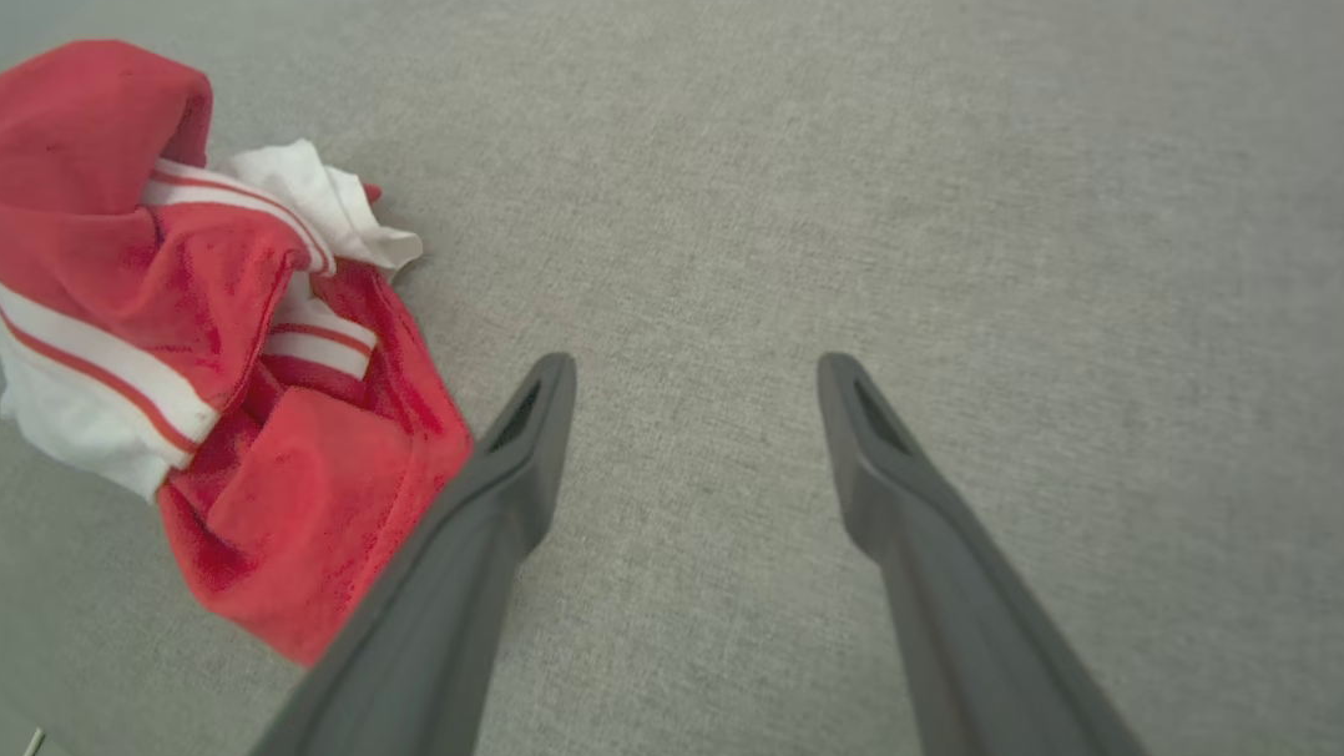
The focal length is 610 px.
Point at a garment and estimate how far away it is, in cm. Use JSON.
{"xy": [170, 285], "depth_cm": 16.1}
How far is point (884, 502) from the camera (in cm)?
8.2
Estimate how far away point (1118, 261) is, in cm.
19.1
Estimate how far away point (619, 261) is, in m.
0.217
